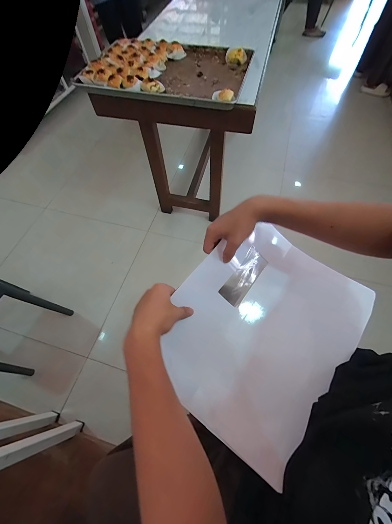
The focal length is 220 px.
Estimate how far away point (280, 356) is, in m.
0.39
